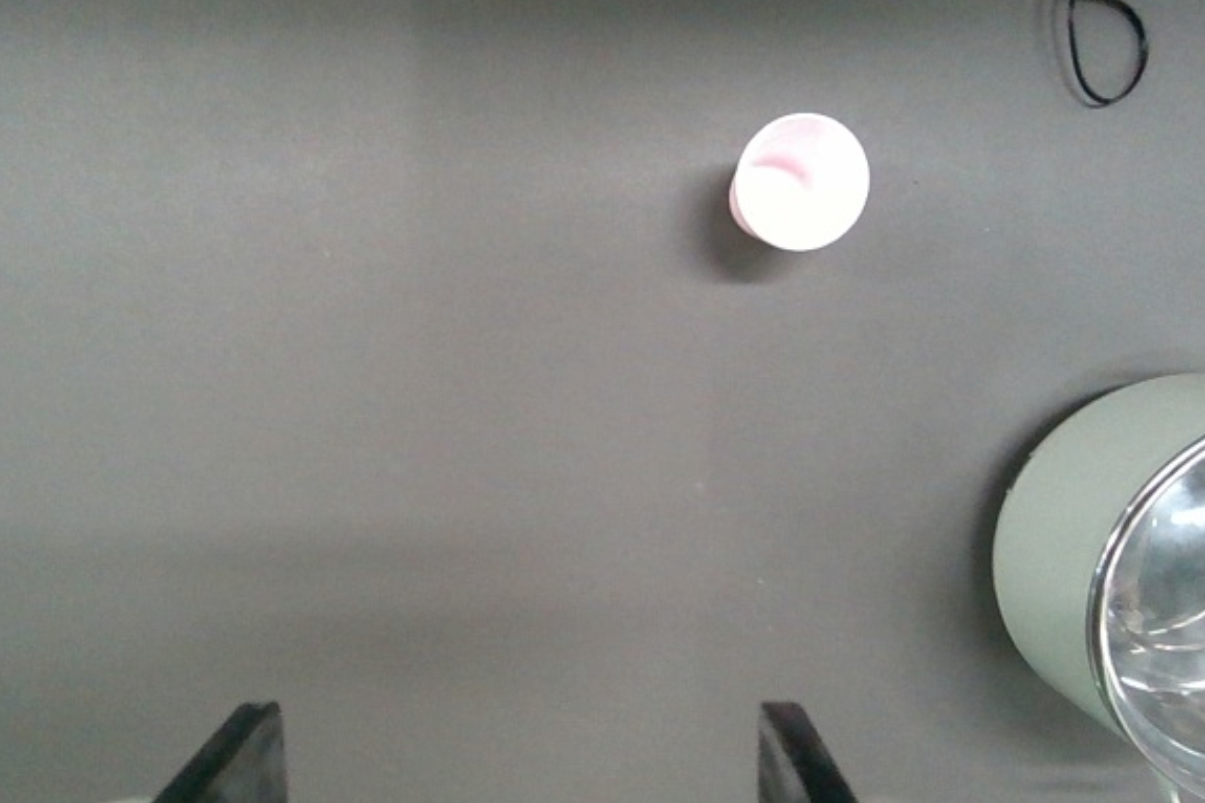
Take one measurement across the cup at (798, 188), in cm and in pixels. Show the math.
True span ≈ 7.7 cm
Endpoints: (771, 244), (833, 121)
Span in the image = √((833 − 771)² + (244 − 121)²) = 138 px
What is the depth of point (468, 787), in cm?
62.2
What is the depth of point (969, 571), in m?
0.581
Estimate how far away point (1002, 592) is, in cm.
54.7
